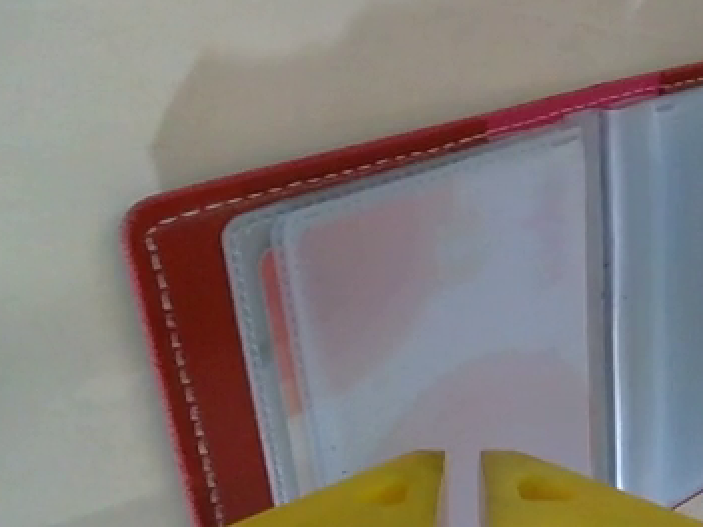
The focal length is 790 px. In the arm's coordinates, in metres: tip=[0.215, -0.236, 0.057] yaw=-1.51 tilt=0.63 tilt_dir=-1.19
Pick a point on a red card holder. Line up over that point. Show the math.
Red card holder: pixel (190, 320)
Spot straight below the gripper: (336, 379)
Error right in the picture ≈ -0.020 m
Error up in the picture ≈ 0.014 m
Picture right, in the arm's axes = (cos(yaw), sin(yaw)) = (cos(-1.51), sin(-1.51)) = (0.061, -0.998)
Picture up, in the arm's axes = (-sin(yaw), cos(yaw)) = (0.998, 0.061)
Move = error right · picture right + error up · picture up = -0.020 · (0.061, -0.998) + 0.014 · (0.998, 0.061) = (0.013, 0.021) m
New position = tip + move = (0.215, -0.236) + (0.013, 0.021) = (0.228, -0.215) m
Length of the move = √(0.013² + 0.021²) = 0.025 m
Lined up already (within 0.02 m)? 0.025 ≥ 0.02, so no
